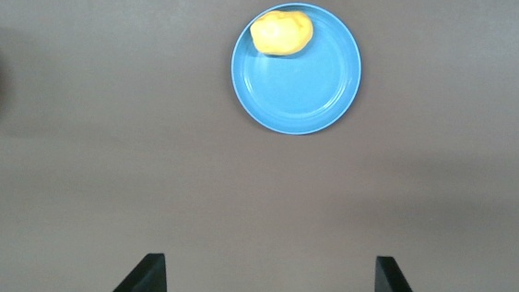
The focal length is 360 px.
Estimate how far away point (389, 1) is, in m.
0.548
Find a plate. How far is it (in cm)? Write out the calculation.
Pixel: (305, 85)
Endpoints: (230, 68), (361, 68)
Apparent span = 361 - 230 = 131 px
Real span ≈ 20.1 cm
Distance = focal length × real span / apparent span = 360 × 20.1 / 131 = 55.2 cm
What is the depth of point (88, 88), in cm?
58.4
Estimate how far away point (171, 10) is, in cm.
55.9
